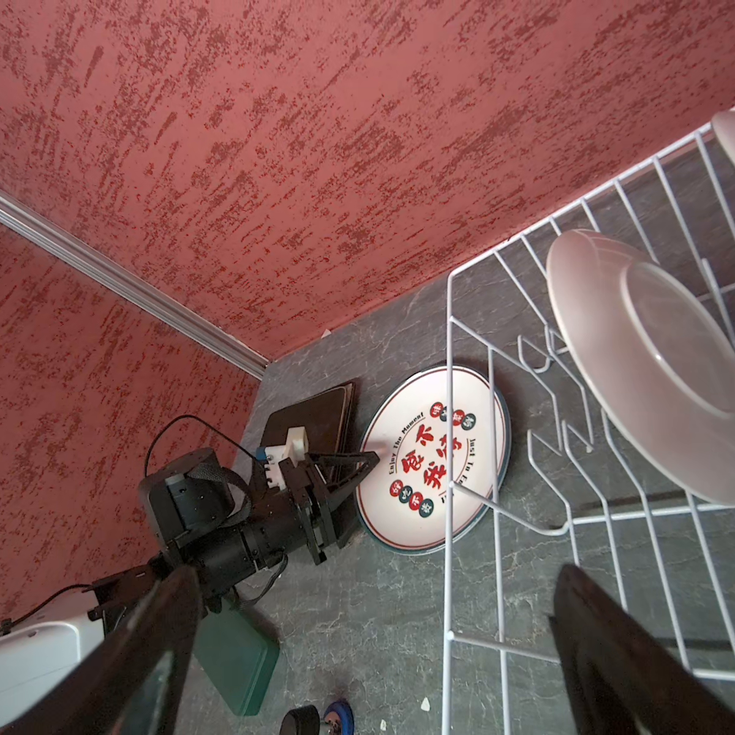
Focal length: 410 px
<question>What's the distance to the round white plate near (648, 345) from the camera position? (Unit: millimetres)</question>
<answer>218 millimetres</answer>
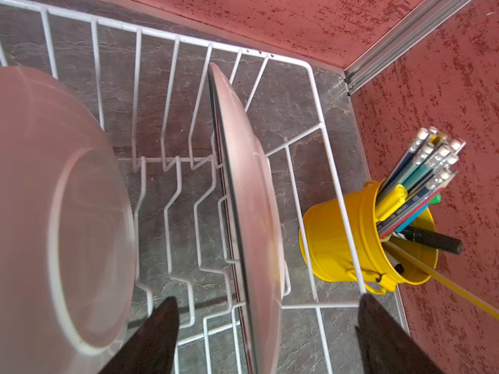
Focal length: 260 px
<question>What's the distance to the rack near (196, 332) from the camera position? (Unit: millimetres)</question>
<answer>234 millimetres</answer>
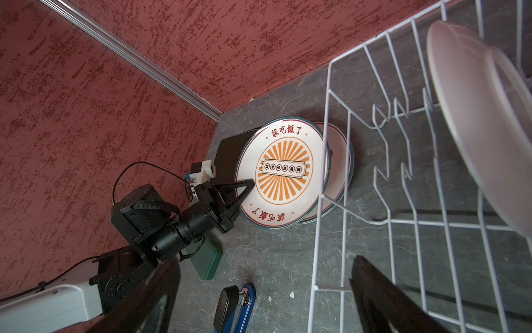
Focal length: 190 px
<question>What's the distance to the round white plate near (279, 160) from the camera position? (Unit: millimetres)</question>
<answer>376 millimetres</answer>
